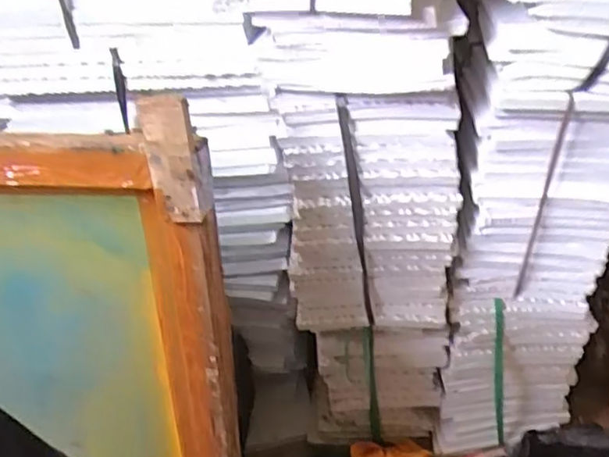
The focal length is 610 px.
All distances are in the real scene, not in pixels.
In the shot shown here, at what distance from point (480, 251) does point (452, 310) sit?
0.08m

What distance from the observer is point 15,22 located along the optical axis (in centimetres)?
59.0

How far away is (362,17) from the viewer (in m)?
0.47

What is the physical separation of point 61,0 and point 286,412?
1.636 feet

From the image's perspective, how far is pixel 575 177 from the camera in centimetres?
54.8

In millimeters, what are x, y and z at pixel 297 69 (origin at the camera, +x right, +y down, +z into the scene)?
(-2, -124, 509)

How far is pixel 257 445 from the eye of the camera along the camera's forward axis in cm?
76.3

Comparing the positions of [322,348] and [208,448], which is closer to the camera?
[208,448]

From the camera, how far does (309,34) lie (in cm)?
49.0

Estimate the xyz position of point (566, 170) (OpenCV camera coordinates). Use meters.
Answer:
(0.244, -0.054, 0.544)

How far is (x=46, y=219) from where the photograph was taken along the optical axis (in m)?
0.54

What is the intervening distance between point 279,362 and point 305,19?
443 millimetres

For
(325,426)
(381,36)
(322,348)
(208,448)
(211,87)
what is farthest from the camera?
(325,426)

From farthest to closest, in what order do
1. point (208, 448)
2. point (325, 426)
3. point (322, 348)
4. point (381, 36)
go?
point (325, 426)
point (322, 348)
point (208, 448)
point (381, 36)

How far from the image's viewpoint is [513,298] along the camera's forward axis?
0.62m

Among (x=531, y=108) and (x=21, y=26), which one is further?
(x=21, y=26)

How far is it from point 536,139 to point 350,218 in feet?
0.59

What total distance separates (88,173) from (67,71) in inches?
6.68

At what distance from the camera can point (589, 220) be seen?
558mm

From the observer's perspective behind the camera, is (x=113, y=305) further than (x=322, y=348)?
No

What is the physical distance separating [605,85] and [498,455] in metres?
0.45

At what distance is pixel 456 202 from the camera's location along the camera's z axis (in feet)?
1.83

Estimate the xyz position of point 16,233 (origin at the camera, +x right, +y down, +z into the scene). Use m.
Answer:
(-0.224, 0.007, 0.542)
